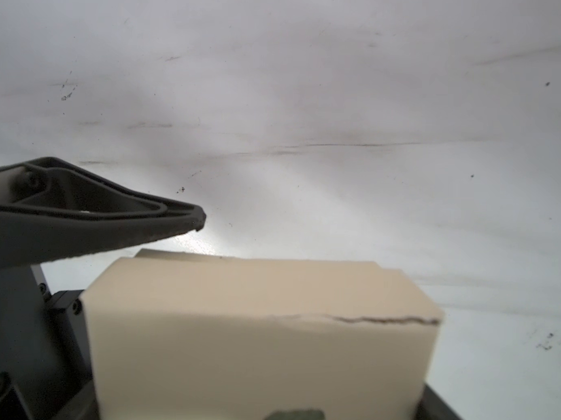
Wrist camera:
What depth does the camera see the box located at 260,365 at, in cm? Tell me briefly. Roughly 6.8 centimeters.
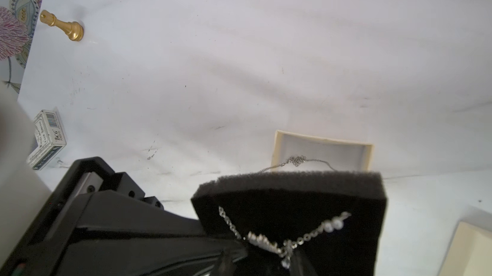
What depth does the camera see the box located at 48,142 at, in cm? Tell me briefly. Roughly 33.4 centimeters.
